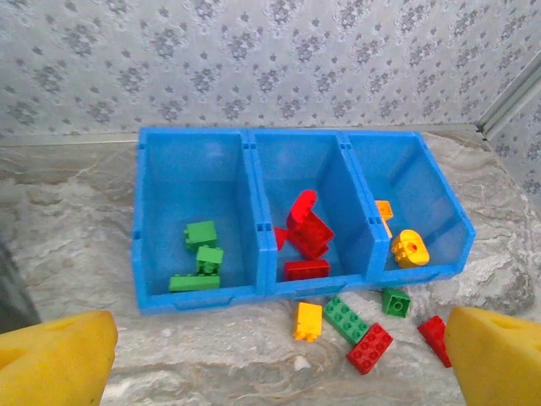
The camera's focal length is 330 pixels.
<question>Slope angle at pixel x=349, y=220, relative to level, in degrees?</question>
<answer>88</answer>
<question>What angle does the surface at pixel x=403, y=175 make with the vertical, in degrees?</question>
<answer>3</answer>
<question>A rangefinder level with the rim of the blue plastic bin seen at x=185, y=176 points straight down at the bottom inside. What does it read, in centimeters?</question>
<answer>11</answer>
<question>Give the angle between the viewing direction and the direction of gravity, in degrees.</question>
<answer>36</answer>
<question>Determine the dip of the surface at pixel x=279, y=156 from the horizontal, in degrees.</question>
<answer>87</answer>
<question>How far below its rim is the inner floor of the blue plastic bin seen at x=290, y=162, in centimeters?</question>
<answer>11</answer>
